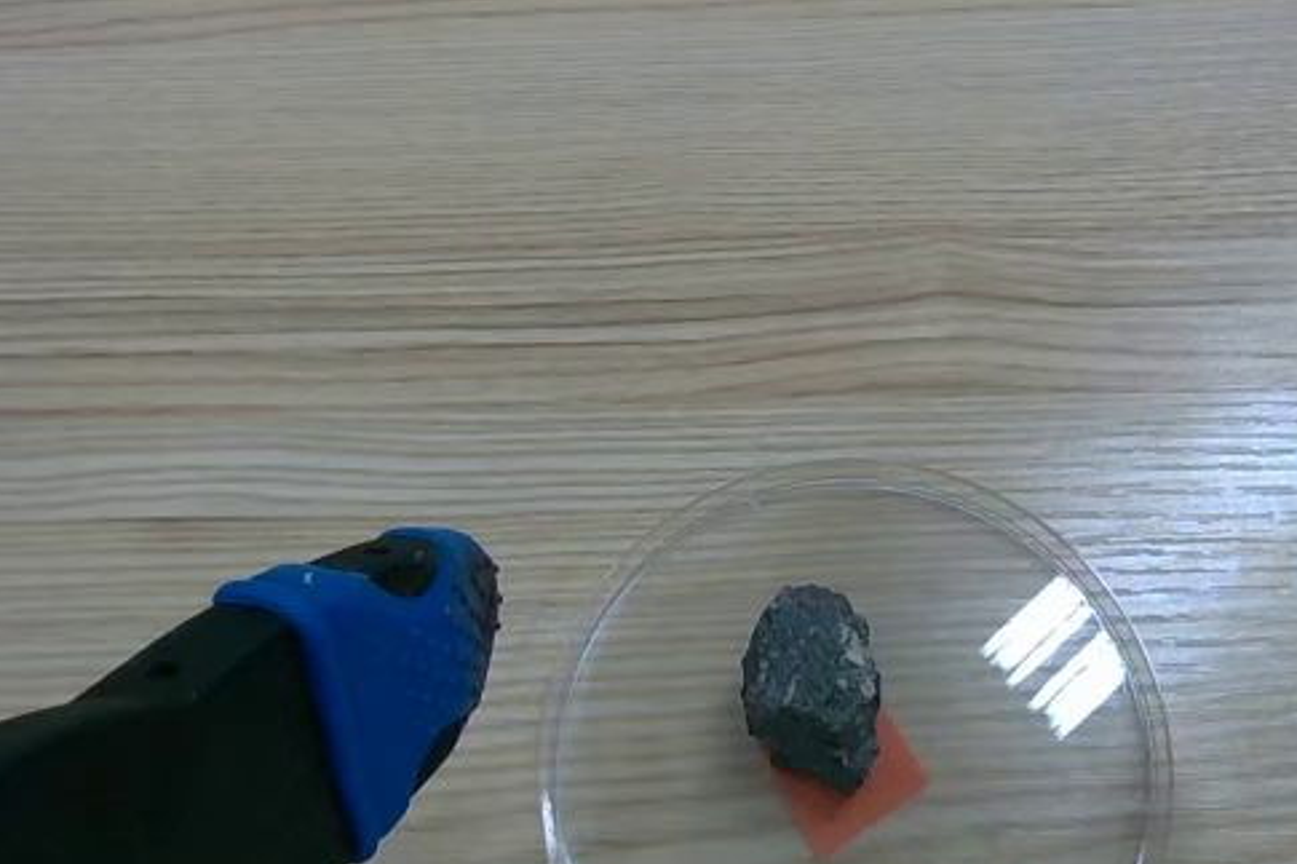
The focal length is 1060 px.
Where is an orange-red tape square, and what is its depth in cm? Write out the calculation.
Position in the image: (878, 790)
Opposite edges: (793, 818), (916, 753)
Span in the image = √((916 − 793)² + (818 − 753)²) = 139 px
True span ≈ 2.2 cm
Depth = focal length × true span / span in the image = 1060 × 2.2 / 139 = 16.8 cm
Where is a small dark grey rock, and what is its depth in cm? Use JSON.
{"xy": [816, 683], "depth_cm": 15.1}
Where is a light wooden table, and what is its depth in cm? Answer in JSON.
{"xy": [742, 129], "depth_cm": 21.3}
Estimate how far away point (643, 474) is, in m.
0.188
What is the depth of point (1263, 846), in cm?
16.2
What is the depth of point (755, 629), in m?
0.159
